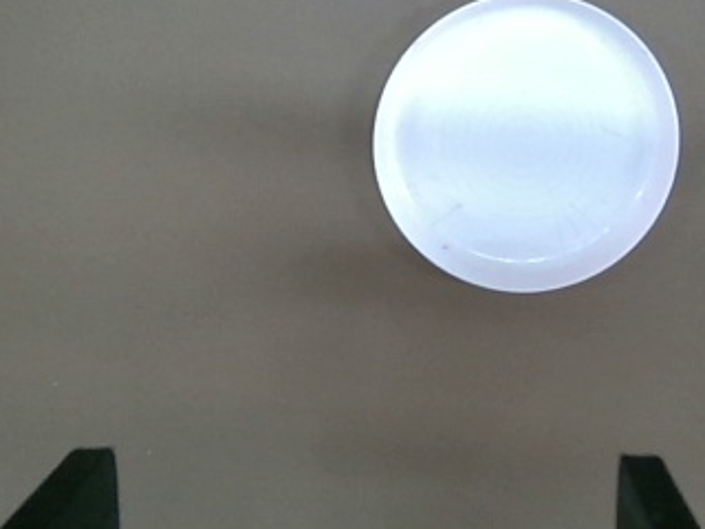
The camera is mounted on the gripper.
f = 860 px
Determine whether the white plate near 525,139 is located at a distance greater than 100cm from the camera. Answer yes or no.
No.
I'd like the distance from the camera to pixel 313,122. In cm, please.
53.0
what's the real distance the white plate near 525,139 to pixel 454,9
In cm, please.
9.0
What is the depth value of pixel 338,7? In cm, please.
50.6
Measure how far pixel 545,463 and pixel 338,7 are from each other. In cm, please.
33.2
